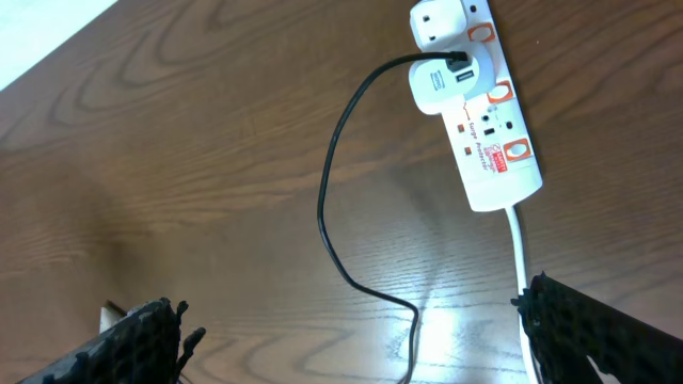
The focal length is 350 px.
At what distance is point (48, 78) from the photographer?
23.49 inches

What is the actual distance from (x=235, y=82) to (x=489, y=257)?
1.196 ft

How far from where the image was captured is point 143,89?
51.0 cm

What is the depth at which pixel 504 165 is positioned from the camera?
1.015 feet

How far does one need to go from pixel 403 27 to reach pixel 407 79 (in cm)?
5.2

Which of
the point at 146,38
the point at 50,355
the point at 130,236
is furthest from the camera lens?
the point at 50,355

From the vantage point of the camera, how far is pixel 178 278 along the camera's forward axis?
21.17 inches

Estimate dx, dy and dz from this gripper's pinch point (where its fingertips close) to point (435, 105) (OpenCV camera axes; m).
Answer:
(0.085, -0.109, 0.205)

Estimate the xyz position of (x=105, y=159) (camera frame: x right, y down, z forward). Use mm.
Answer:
(-385, -51, 567)

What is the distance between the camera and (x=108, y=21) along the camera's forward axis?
1.703 ft

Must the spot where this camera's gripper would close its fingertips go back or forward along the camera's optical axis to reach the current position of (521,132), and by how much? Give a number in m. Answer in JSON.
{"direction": "forward", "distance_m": 0.213}

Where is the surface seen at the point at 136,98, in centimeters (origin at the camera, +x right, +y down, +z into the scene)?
(-30.5, -13.8, 51.9)

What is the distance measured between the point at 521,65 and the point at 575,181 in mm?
118

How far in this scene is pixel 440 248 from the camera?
0.369 meters

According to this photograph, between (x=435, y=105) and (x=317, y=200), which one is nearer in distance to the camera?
(x=435, y=105)

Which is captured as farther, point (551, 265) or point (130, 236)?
point (130, 236)

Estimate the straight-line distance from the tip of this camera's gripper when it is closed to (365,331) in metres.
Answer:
0.354

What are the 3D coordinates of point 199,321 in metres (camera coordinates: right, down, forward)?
(-0.216, 0.204, 0.534)

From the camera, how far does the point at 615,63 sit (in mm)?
290

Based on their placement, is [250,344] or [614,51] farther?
[250,344]

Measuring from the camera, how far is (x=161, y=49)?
485mm

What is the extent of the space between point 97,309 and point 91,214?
183 mm

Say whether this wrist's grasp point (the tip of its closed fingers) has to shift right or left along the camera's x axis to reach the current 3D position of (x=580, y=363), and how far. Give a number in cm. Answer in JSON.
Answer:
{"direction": "right", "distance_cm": 4.6}

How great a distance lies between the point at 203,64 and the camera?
460 mm

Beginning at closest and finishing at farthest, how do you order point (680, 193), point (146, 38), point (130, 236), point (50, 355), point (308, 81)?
point (680, 193)
point (308, 81)
point (146, 38)
point (130, 236)
point (50, 355)

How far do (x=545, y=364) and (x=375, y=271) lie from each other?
330mm

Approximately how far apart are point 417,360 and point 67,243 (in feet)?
2.154
